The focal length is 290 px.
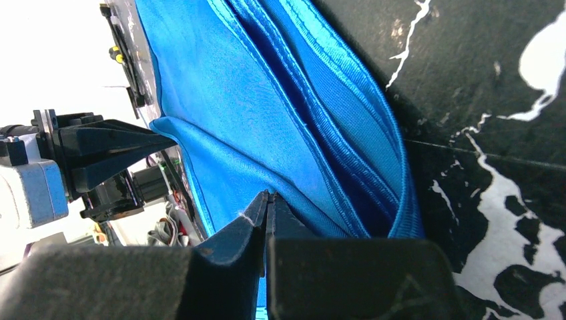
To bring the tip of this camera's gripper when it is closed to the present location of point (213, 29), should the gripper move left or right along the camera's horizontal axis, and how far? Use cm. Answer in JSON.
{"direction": "left", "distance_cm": 2.7}

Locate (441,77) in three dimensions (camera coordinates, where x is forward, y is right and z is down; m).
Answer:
(0.061, 0.034, -0.018)

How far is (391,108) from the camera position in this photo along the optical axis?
0.237 feet

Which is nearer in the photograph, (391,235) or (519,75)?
(519,75)

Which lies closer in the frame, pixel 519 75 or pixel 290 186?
pixel 519 75

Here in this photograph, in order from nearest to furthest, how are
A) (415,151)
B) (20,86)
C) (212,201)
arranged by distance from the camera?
(415,151) < (212,201) < (20,86)

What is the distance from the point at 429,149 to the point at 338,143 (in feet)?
0.09

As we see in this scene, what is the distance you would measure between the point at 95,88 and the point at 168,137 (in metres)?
0.47

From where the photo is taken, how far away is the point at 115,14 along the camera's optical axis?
46.5 cm

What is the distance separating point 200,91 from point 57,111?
24.59 inches

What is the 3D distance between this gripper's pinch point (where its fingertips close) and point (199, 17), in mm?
104

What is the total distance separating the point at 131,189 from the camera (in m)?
0.51

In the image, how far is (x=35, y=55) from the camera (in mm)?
553

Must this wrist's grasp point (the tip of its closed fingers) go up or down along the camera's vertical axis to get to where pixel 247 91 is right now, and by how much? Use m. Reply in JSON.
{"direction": "up", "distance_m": 0.051}

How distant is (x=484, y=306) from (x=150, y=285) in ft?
0.26

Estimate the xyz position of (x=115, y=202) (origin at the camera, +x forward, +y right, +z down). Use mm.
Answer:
(479, -280, 66)

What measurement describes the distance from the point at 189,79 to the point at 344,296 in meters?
0.21

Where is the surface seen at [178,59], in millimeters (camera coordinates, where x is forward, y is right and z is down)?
(218, -79, -79)

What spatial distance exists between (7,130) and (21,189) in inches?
4.12

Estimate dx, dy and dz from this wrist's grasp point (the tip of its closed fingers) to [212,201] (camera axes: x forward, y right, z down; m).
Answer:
(0.111, -0.056, 0.017)

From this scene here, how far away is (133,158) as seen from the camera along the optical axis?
29.2 centimetres

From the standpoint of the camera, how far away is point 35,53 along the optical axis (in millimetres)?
551

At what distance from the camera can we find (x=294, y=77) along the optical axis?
3.99 inches

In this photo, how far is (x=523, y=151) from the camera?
5.3cm

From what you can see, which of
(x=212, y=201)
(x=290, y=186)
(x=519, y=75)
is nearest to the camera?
(x=519, y=75)

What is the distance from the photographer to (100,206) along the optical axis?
469mm

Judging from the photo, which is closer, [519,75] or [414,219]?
[519,75]
